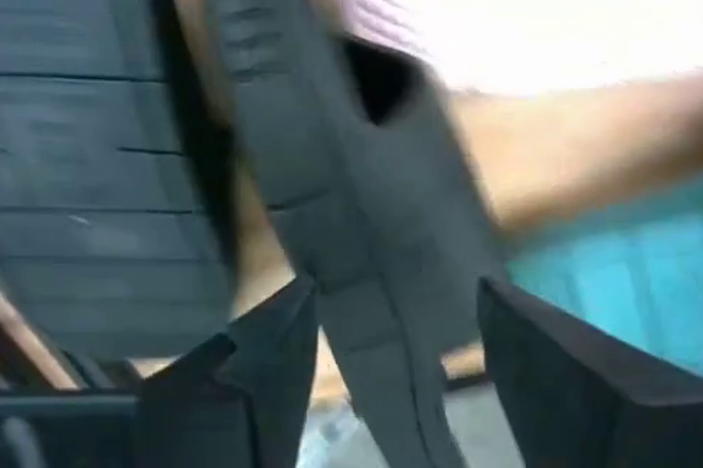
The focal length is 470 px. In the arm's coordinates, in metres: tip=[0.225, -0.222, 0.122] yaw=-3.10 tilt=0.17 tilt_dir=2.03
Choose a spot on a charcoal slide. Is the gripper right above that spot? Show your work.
Charcoal slide: at (375, 326)
Where the gripper would land: (385, 230)
Error right in the image ≈ -0.003 m
Error up in the image ≈ -0.029 m
Image right, in the arm's axes = (cos(yaw), sin(yaw)) = (cos(-3.10), sin(-3.10)) = (-0.999, -0.042)
Image up, in the arm's axes = (-sin(yaw), cos(yaw)) = (0.042, -0.999)
Move = error right × image right + error up × image up = -0.003 × (-0.999, -0.042) + (-0.029) × (0.042, -0.999) = (0.002, 0.029) m
New position = tip + move = (0.225, -0.222) + (0.002, 0.029) = (0.227, -0.193) m
Distance to move = √(0.002² + 0.029²) = 0.029 m
Lined up (within 0.02 m)? 0.029 ≥ 0.02, so no
